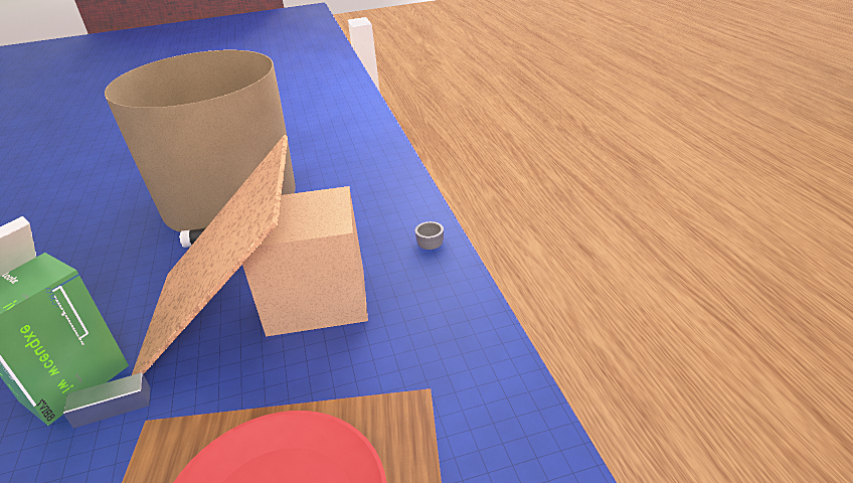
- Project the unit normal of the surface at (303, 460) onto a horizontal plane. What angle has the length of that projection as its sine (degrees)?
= 0
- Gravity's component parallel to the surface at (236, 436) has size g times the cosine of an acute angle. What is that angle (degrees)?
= 51
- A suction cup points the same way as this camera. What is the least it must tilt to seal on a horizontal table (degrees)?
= 54
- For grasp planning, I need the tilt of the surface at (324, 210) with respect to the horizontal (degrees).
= 0
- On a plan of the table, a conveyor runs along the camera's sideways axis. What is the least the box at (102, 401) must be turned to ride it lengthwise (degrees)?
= 20
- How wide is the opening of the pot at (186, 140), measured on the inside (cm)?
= 17.8
